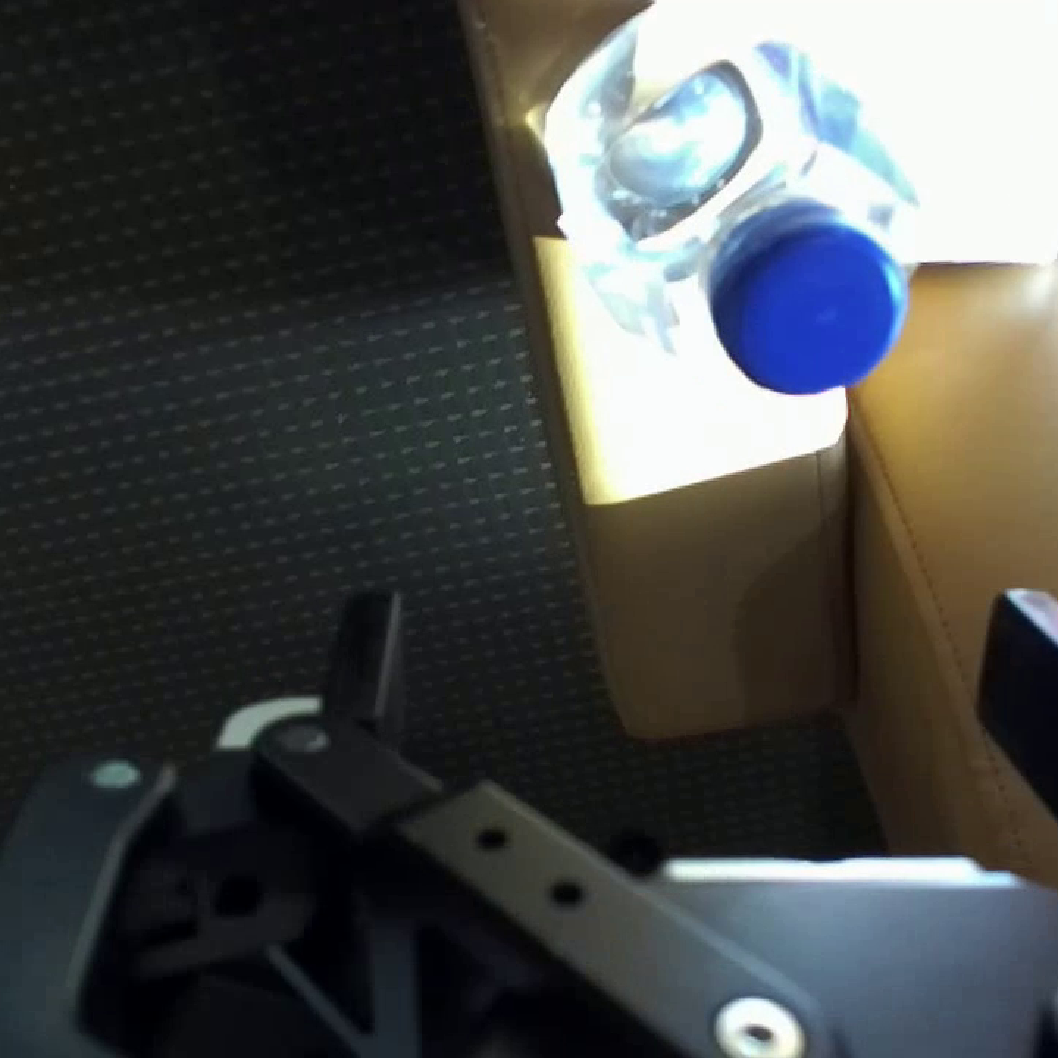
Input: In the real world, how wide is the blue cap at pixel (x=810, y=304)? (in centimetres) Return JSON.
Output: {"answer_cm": 2.8}
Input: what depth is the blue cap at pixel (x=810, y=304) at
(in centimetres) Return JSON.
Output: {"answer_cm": 17.1}
